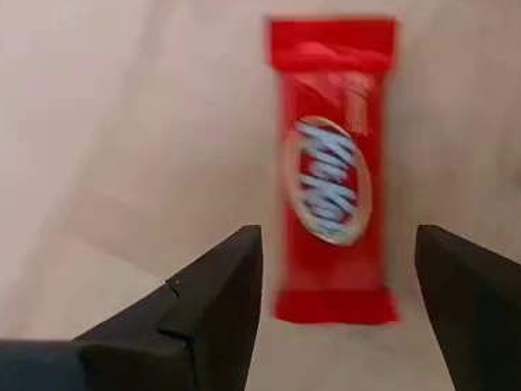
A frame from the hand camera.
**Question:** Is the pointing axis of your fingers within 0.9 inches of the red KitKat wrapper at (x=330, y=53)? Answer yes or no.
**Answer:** No

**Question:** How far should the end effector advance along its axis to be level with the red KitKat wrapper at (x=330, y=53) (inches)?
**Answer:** I'd say 1.5 inches.

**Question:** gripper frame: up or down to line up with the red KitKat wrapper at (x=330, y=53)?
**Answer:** It's up in the gripper's frame.

